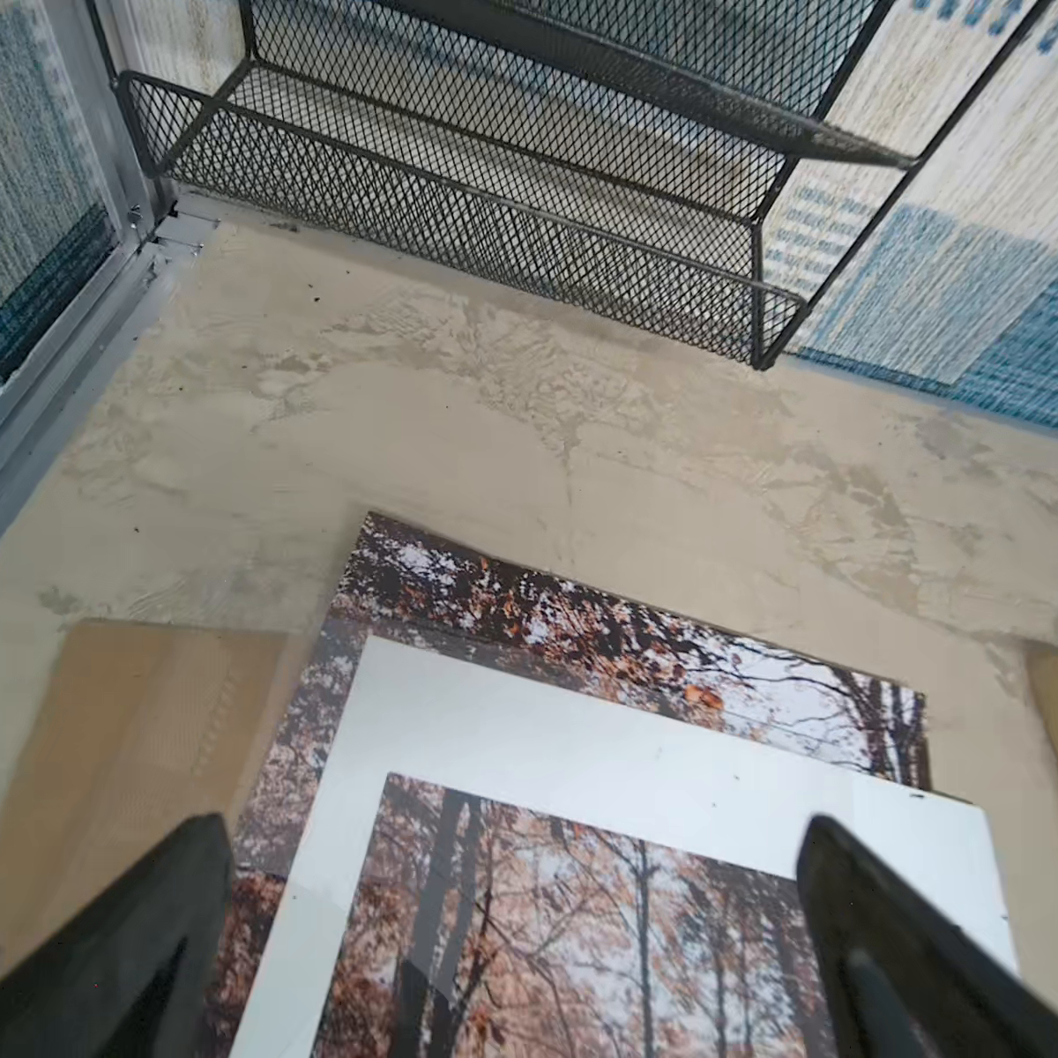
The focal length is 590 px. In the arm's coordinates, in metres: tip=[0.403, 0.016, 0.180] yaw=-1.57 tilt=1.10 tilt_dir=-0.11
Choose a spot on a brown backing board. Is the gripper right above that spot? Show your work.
Brown backing board: pixel (134, 725)
Spot straight below the gripper: (420, 921)
Error right in the picture ≈ -0.116 m
Error up in the picture ≈ 0.061 m
Picture right, in the arm's axes = (cos(yaw), sin(yaw)) = (cos(-1.57), sin(-1.57)) = (0.001, -1.000)
Picture up, in the arm's axes = (-sin(yaw), cos(yaw)) = (1.000, 0.001)
Move = error right × picture right + error up × picture up = -0.116 × (0.001, -1.000) + 0.061 × (1.000, 0.001) = (0.061, 0.116) m
Goal = tip + move = (0.403, 0.016) + (0.061, 0.116) = (0.464, 0.132) m
Distance to move = √(0.061² + 0.116²) = 0.131 m
Lined up (within 0.02 m)? 0.131 ≥ 0.02, so no
